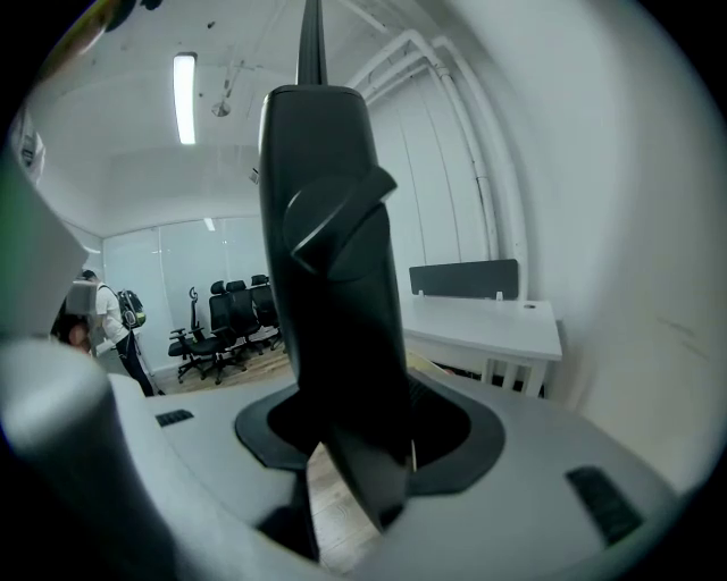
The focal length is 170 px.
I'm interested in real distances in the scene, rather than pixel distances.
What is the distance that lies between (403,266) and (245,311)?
8.828ft

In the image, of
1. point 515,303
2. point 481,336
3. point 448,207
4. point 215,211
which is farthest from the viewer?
point 215,211

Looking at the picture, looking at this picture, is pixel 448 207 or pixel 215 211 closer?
pixel 448 207

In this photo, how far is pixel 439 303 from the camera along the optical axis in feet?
3.83

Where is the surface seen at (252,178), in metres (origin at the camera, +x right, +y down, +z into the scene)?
(-2.198, -2.076, 2.623)

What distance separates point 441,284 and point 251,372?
8.237ft

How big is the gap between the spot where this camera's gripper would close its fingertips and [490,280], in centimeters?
119.3

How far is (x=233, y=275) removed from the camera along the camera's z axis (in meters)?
2.64

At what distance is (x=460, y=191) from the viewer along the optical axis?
1.07 metres

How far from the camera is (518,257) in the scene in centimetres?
84.8

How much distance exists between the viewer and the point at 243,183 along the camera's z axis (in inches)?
102.29

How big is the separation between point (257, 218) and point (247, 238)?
456 mm

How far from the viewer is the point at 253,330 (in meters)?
2.47

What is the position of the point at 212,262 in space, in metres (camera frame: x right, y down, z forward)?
(-2.711, -0.417, 2.411)

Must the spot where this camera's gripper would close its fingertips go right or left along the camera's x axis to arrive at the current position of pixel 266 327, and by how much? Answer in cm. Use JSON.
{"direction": "left", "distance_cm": 181.2}

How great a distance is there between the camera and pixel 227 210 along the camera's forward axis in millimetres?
2500

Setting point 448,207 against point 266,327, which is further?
point 266,327

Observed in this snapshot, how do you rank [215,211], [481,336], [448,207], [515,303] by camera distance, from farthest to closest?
[215,211] → [448,207] → [515,303] → [481,336]

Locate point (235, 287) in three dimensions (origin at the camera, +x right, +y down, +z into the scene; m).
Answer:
(-2.275, 0.024, 2.553)

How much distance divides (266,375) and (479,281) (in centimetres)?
248.7

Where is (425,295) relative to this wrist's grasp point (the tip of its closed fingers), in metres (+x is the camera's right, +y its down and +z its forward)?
(0.498, 0.025, 1.291)

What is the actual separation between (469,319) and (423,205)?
1004mm

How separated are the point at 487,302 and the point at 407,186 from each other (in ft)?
3.81

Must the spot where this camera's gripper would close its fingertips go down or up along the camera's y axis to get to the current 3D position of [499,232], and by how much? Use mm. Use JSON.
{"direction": "up", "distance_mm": 413}

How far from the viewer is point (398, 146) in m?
1.35

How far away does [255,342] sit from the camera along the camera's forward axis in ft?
8.70
